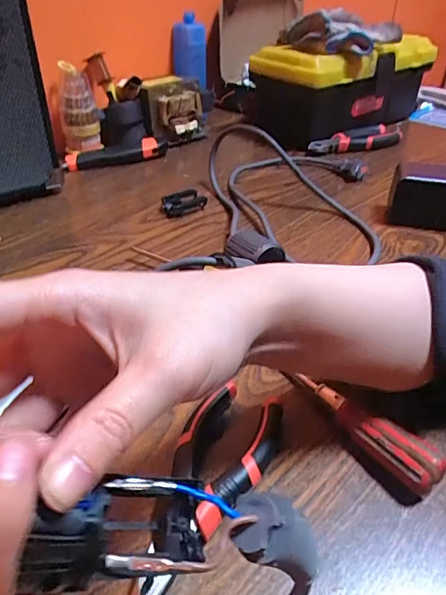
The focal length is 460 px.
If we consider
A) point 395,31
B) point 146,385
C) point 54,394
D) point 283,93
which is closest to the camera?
point 146,385

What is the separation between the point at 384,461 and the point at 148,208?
36.2cm

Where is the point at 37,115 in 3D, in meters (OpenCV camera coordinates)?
(-0.197, -0.193, 0.490)

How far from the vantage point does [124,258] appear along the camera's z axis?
436 millimetres

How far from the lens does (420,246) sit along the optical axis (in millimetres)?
462

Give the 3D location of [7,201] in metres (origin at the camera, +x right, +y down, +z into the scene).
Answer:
(-0.234, -0.104, 0.501)

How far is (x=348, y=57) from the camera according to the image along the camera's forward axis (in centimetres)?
59.1

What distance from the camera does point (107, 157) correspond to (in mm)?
594

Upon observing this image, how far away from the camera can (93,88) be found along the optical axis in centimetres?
63.0

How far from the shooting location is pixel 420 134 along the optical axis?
0.692 m

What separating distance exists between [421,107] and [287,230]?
49.7 cm

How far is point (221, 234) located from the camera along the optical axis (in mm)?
481

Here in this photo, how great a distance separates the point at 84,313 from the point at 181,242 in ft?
1.035

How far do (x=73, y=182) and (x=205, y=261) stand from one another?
313 millimetres

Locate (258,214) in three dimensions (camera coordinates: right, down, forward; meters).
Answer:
(0.039, -0.090, 0.503)

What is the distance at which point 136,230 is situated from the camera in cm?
48.2

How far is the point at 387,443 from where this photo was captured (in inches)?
10.25

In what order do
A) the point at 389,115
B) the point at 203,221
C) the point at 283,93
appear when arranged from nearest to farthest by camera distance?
the point at 203,221 → the point at 283,93 → the point at 389,115

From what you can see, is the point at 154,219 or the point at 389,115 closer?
the point at 154,219

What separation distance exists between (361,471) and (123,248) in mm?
288

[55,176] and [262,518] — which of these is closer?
[262,518]

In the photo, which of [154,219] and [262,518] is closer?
[262,518]

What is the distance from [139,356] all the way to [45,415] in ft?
0.163
